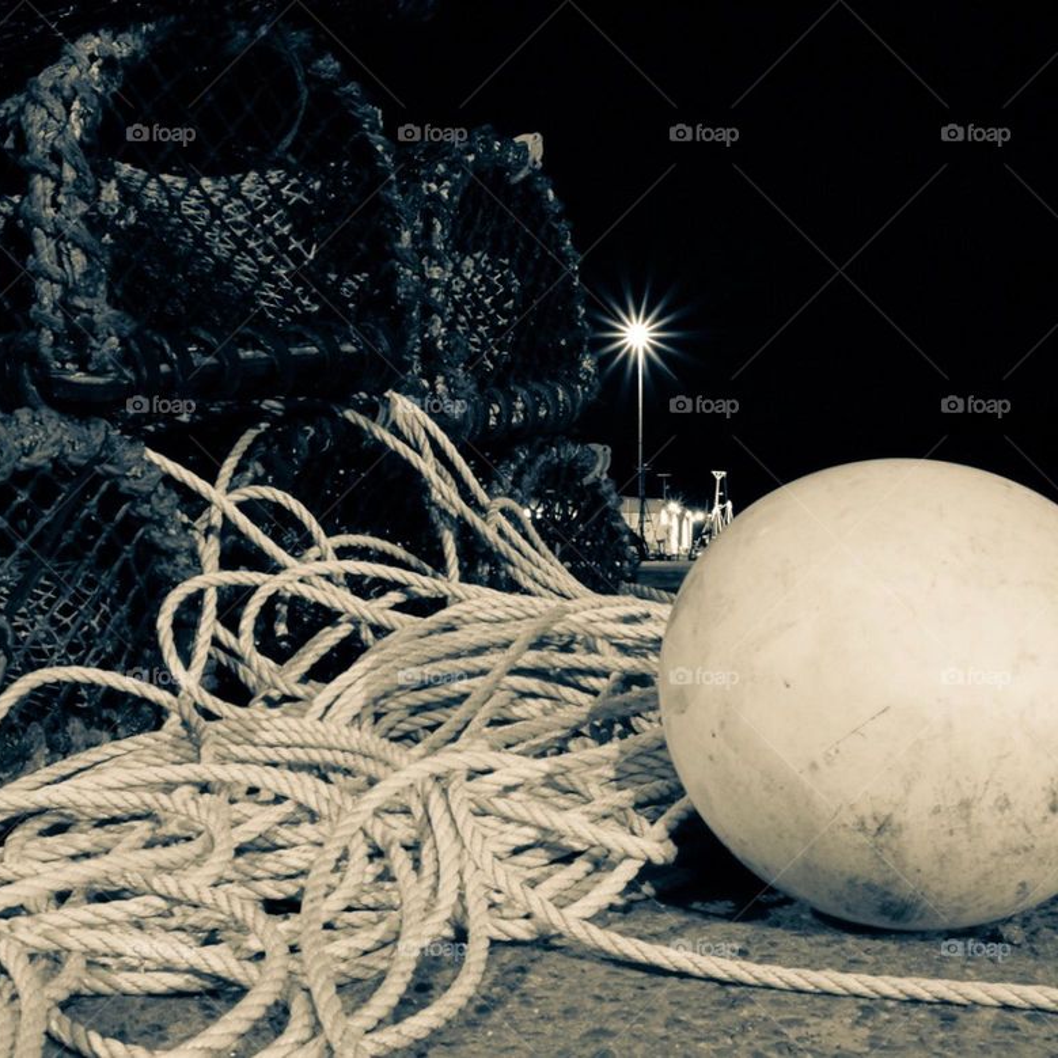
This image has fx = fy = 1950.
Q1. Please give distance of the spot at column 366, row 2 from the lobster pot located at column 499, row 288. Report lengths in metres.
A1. 0.490 metres.

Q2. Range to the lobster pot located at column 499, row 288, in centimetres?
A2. 249.5 centimetres.

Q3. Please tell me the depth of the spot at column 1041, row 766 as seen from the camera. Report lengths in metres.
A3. 1.585 metres.

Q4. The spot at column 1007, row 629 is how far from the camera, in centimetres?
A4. 158.8 centimetres.

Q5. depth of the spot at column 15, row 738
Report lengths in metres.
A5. 1.945 metres.

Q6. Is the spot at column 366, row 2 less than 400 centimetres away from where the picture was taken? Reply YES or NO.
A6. YES.

